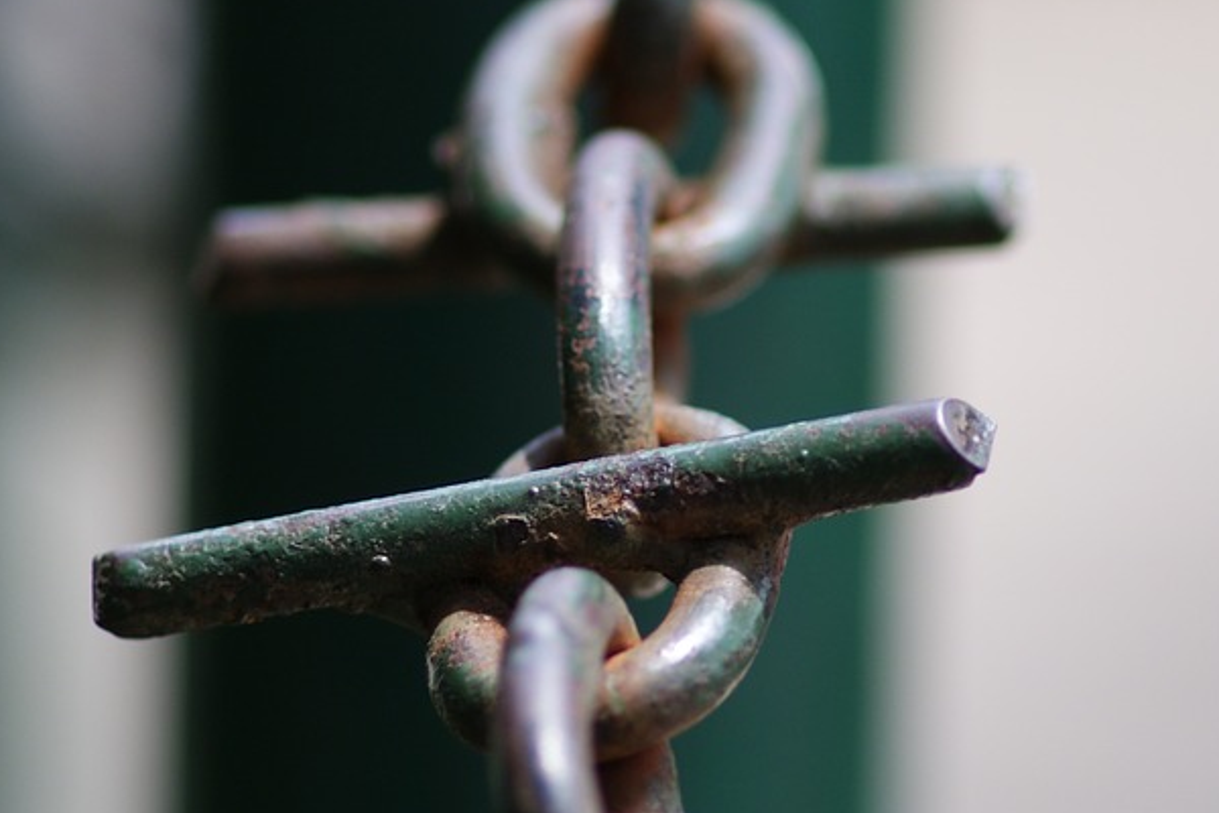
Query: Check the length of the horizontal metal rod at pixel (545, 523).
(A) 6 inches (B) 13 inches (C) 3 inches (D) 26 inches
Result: C
